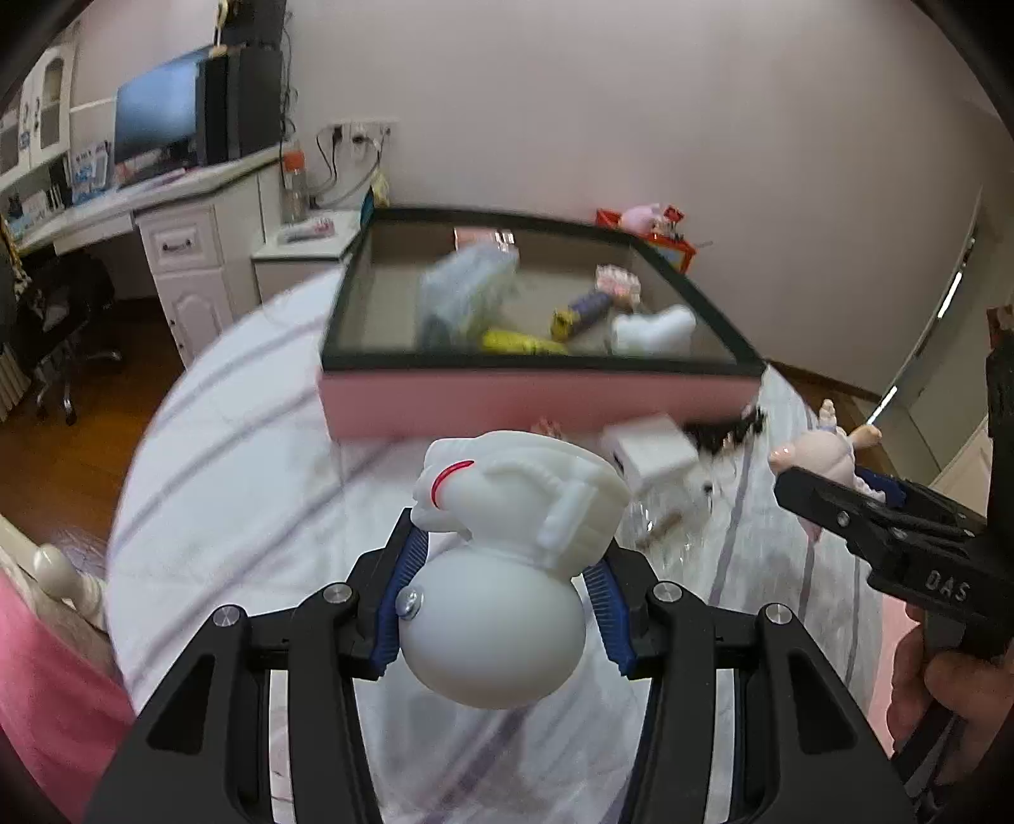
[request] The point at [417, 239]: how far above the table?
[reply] 2.4 cm.
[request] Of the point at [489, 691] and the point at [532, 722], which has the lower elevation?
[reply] The point at [532, 722].
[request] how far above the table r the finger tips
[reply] 4.7 cm.
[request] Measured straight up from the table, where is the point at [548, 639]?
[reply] 8.1 cm.
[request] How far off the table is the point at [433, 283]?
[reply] 6.0 cm.
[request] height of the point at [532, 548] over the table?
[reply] 8.6 cm.
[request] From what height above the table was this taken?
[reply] 16.3 cm.
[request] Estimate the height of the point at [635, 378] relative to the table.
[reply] 4.4 cm.
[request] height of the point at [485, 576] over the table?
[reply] 8.5 cm.
